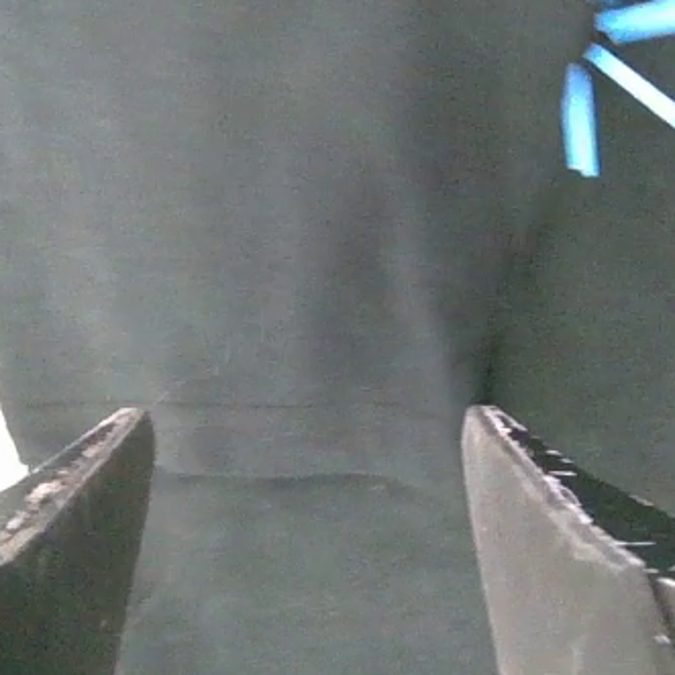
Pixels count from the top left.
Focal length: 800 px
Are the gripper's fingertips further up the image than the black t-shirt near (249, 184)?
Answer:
No
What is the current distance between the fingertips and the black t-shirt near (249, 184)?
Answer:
Roughly 79 millimeters
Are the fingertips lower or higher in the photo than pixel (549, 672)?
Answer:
Higher
